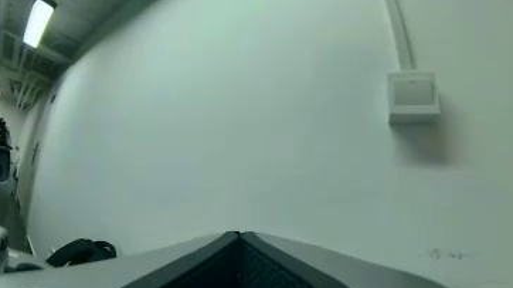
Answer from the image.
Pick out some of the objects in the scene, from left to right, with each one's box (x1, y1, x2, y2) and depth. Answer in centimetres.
1. black bag: [47, 238, 116, 268], 53.6 cm
2. white wall switch: [387, 71, 441, 125], 29.8 cm

